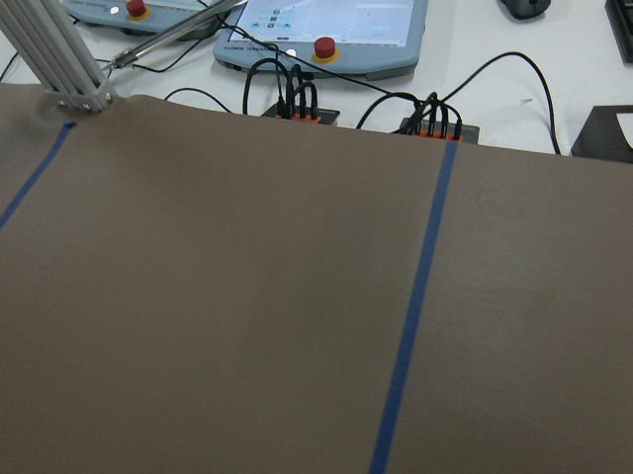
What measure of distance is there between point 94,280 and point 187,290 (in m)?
0.086

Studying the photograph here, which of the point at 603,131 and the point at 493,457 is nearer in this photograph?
the point at 493,457

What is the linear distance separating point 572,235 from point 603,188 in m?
0.058

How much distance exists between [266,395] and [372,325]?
0.304 ft

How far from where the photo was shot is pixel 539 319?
0.335 m

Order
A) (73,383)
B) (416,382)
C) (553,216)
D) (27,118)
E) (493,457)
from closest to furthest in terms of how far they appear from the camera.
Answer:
(493,457), (416,382), (73,383), (553,216), (27,118)

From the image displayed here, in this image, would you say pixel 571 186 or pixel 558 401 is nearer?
pixel 558 401

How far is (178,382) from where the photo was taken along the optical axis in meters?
0.340

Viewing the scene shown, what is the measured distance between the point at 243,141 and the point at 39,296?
0.760 ft

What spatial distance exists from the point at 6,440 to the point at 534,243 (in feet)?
1.404

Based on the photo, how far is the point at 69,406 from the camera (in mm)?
340

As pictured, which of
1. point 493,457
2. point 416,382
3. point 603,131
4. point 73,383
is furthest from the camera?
point 603,131

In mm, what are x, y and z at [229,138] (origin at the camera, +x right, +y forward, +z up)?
(-89, 465, 99)

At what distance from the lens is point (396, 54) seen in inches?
24.17

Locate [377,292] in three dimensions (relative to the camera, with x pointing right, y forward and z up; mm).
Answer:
(47, 359, -45)

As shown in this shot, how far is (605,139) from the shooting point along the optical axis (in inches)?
18.03

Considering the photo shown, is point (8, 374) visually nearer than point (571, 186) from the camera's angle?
Yes

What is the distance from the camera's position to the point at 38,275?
1.331ft

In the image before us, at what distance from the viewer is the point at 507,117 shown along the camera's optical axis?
22.95 inches

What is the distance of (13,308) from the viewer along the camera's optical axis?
15.36 inches

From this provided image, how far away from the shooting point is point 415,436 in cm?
30.3

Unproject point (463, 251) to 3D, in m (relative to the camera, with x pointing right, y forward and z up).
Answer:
(0.118, 0.371, -0.013)

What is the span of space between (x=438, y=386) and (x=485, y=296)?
0.079m
